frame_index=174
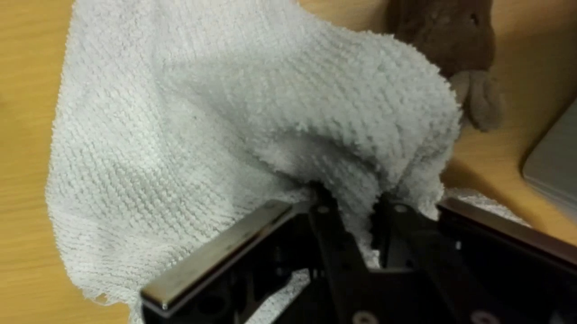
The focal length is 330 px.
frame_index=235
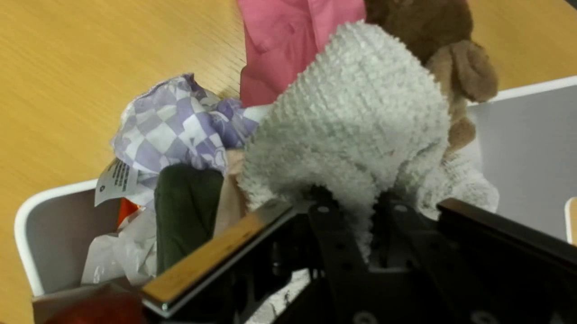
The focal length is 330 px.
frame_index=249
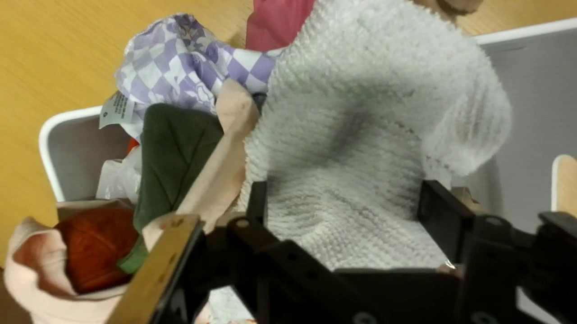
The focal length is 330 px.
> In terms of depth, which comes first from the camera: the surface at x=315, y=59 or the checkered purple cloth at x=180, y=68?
The surface at x=315, y=59
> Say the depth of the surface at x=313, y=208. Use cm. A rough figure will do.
Approximately 16 cm
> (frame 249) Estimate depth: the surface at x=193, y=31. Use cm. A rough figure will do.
Approximately 22 cm
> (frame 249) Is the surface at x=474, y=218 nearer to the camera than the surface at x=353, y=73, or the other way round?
The surface at x=474, y=218
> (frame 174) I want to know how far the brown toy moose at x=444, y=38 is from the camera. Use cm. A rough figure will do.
Approximately 17 cm
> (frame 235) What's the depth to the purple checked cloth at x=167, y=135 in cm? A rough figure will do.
Approximately 18 cm
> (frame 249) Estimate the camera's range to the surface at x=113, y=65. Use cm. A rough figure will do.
Approximately 37 cm
